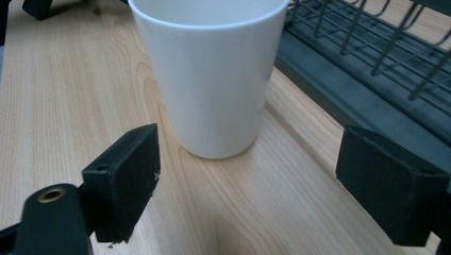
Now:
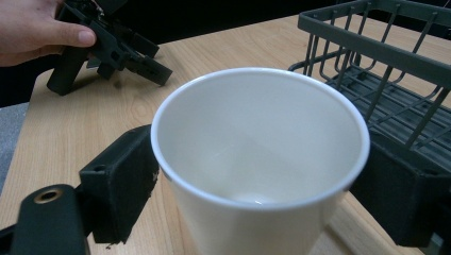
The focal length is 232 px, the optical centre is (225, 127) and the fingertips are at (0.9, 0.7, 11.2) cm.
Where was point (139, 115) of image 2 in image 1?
[121, 38]
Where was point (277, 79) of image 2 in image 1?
out of view
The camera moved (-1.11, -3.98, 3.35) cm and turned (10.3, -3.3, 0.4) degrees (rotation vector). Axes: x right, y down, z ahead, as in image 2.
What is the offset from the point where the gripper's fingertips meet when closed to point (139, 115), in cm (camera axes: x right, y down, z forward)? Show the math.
In image 1: (121, 38)
Lens distortion: small
With the camera's turn undone = (121, 38) rotated by (-10.3, 3.3, -0.4) degrees = (141, 85)
Disparity in y = 85 - 115 = -30 px
Pixels from centre = 85 - 127 = -42 px
Depth = (focal length * move down - pixels from centre * move ahead) / disparity = (232 * (-3.98) - (-42) * 3.35) / (-30) = (-923.36 - (-140.7)) / (-30) = -782.66 / (-30) = 26.1 cm
Right of the camera = (x - centre x) * depth / focal length = (139 - 225) * 26.1 / 232 = -9.7 cm
Down from the camera = (y - centre y) * depth / focal length = (115 - 127) * 26.1 / 232 = -1.4 cm
Offset = (right, down, depth) - fingertips = (-9.7, -1.4, 26.1) - (0.9, 0.7, 11.2) = (-10.6, -2.1, 14.9) cm
Would closing now pinch that exact spot? no
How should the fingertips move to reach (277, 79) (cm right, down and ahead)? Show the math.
In image 1: out of view, so can't triangulate
Depth ≈ 9.8 cm
Right of the camera = (x - centre x) * depth / focal length = (277 - 225) * 9.8 / 232 = 2.2 cm
Down from the camera = (y - centre y) * depth / focal length = (79 - 127) * 9.8 / 232 = -2.0 cm
Offset = (right, down, depth) - fingertips = (2.2, -2.0, 9.8) - (0.9, 0.7, 11.2) = (1.3, -2.7, -1.4) cm
Would closing now pinch that exact spot? no
